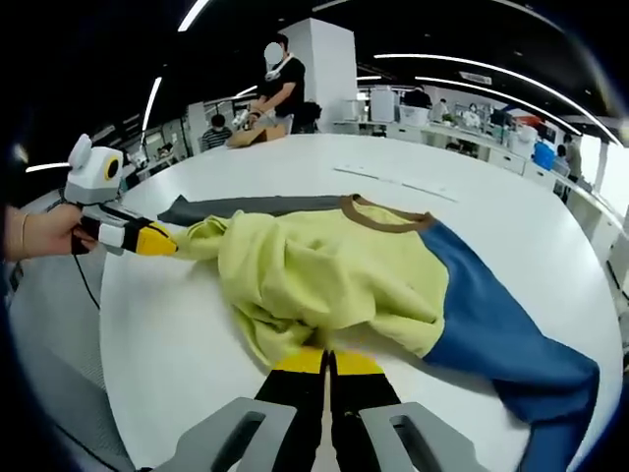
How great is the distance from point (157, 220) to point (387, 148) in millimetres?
773

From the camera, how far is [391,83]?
4.22 m

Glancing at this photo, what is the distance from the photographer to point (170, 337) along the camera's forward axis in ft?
0.49

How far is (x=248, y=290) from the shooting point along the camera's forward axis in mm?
132

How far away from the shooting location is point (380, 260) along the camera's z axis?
0.21m

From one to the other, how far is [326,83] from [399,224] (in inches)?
114.63

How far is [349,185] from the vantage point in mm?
390

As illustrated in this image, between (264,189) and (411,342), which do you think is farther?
(264,189)

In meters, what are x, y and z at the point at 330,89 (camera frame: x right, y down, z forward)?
(0.098, -2.237, 2.194)

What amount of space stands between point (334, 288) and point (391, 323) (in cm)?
4.6

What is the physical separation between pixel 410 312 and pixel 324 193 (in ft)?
0.94

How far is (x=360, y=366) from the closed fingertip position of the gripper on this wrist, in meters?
0.04

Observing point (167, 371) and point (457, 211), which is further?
point (457, 211)

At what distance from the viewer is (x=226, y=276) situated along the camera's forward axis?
14.0 centimetres

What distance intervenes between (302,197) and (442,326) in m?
0.30

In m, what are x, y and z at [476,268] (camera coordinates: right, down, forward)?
(0.167, 0.016, 0.184)

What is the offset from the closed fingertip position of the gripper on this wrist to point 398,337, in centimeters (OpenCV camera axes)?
(4.0, 0.2, 0.1)

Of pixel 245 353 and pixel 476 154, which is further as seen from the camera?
pixel 476 154

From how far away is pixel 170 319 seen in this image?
0.551 feet

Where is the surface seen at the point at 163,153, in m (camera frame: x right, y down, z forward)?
(-3.977, -2.492, 3.592)

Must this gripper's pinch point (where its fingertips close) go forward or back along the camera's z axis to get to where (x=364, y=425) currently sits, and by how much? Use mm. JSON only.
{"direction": "back", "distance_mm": 81}

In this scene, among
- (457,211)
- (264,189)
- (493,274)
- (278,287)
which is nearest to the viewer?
(278,287)

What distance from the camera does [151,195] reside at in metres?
0.60

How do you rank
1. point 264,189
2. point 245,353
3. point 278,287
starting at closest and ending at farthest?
point 278,287 → point 245,353 → point 264,189

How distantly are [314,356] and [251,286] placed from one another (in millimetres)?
64

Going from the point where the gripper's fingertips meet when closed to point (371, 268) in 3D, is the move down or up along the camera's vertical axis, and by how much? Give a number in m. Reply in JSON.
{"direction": "up", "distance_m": 0.046}

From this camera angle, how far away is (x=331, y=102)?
90.36 inches
